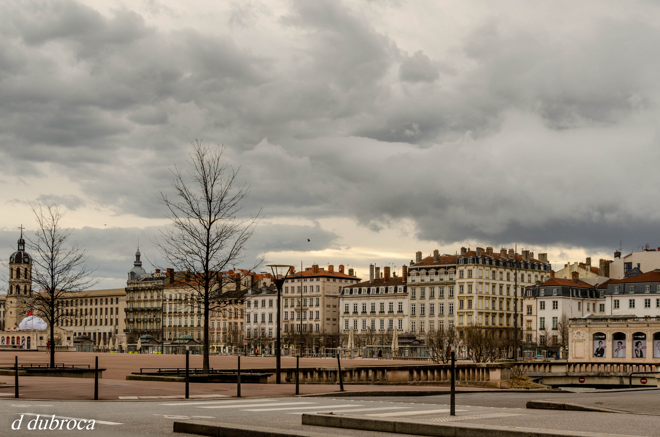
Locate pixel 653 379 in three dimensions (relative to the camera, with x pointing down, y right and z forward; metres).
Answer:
(12.05, 24.22, 59.06)

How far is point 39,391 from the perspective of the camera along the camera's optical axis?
20.7m

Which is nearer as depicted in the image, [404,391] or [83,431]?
[83,431]

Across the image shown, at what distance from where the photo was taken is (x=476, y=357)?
68.4 metres

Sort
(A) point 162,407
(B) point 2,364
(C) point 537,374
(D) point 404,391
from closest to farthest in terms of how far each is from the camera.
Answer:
(A) point 162,407 < (D) point 404,391 < (B) point 2,364 < (C) point 537,374

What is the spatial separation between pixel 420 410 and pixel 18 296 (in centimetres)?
3407

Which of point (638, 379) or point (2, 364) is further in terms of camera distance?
point (638, 379)

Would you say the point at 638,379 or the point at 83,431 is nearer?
the point at 83,431

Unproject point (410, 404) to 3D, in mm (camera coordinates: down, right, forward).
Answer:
(4196, 1804, 17750)

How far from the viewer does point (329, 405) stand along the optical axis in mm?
17547

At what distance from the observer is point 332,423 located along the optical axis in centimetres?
1194

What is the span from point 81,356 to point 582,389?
1567 inches

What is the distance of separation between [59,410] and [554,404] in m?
10.0

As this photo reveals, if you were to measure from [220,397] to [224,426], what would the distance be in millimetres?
9366

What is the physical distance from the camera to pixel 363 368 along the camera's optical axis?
38219mm

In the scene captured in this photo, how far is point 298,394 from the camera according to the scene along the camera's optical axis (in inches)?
844

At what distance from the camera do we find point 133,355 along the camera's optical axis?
7275cm

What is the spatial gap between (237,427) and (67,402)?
8.25 metres

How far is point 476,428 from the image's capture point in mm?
10367

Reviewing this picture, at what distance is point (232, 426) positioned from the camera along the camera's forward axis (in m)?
11.0

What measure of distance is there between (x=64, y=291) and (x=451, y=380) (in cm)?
2729

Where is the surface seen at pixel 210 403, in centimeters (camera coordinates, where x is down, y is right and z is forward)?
(423, -273, 1803)

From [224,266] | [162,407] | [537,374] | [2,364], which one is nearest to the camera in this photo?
[162,407]
